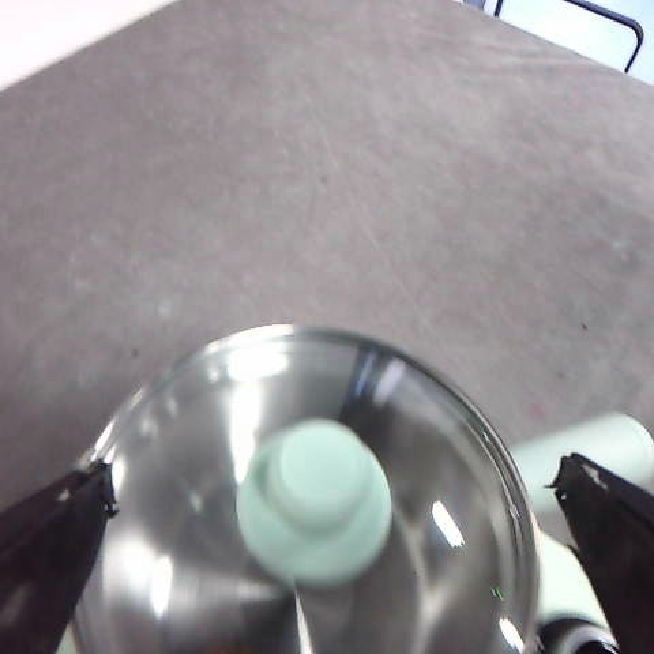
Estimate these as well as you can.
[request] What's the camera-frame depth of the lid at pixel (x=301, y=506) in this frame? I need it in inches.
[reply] about 7.1 inches
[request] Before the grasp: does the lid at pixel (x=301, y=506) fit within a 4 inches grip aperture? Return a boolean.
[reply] true
